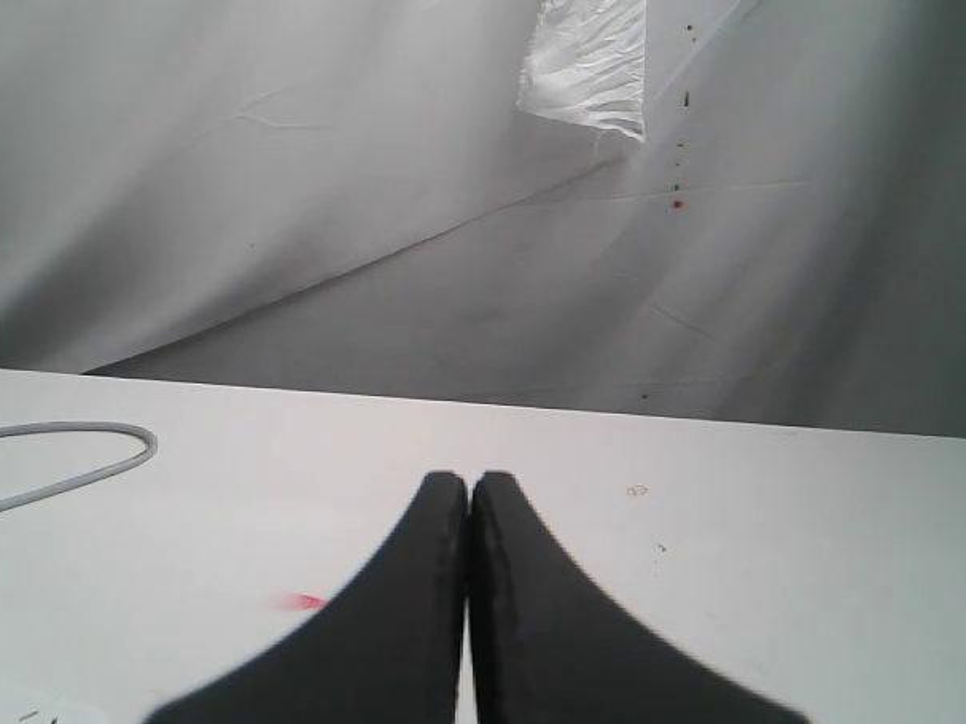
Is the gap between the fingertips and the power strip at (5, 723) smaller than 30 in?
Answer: yes
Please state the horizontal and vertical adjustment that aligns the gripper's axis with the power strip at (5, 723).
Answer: left: 7.6 in, then down: 7.7 in
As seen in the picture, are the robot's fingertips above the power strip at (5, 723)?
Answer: yes
